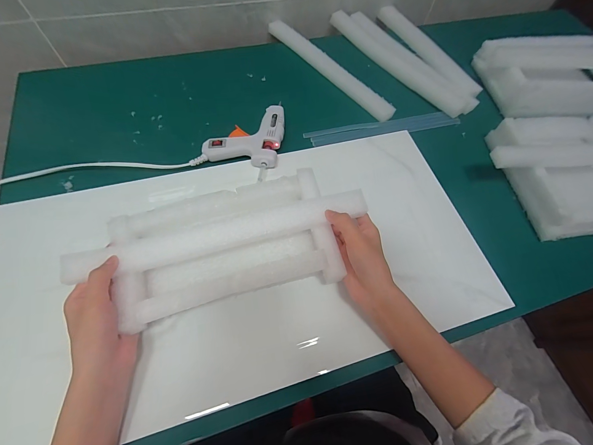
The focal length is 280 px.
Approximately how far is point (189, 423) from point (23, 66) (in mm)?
672

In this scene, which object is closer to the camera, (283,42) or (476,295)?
(476,295)

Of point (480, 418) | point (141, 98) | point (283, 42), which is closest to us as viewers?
point (480, 418)

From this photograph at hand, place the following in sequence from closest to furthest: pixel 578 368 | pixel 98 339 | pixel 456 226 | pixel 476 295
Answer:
pixel 98 339 → pixel 476 295 → pixel 456 226 → pixel 578 368

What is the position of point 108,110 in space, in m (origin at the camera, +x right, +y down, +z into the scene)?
(-0.305, -0.182, 0.452)

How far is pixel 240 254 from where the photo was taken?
1.086ft

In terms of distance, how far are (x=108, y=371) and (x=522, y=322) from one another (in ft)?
4.471

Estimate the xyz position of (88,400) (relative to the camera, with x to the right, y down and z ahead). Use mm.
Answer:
(-170, 146, 228)

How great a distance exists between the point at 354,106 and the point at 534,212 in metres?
0.320

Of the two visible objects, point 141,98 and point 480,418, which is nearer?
point 480,418

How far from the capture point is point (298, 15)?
0.581 meters

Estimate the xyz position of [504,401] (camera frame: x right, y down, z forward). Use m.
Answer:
(0.205, 0.177, 0.274)

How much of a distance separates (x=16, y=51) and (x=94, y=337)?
576mm

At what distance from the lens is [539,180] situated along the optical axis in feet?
1.261

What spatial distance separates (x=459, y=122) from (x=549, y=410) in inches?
44.68

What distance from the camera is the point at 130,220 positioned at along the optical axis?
0.309 meters

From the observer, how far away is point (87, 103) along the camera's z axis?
45.6 centimetres

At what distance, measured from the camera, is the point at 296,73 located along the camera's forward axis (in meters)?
0.515

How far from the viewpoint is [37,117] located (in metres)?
0.432

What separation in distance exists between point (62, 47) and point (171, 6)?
8.27 inches

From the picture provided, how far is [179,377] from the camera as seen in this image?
298 mm

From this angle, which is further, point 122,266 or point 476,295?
point 476,295

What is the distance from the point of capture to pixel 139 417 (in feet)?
0.892
